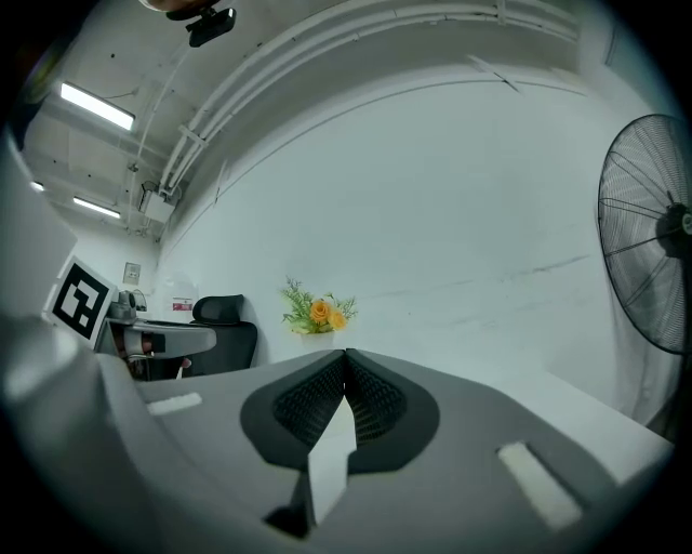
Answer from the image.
> As seen in the photo, which lies farther from the camera: the point at column 355, row 182 or the point at column 441, row 321? Return JSON.
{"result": "point at column 355, row 182"}
> What is the range offset of the point at column 349, row 256 behind the point at column 437, row 329 in mm? Return JSON.
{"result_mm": 160}
> Work out how far the point at column 301, row 135 is from the camera's viewpoint. (Unit: mm) Return JSON.
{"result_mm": 898}
> depth from camera for the point at column 400, row 144
(Unit: mm) Return JSON.
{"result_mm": 576}
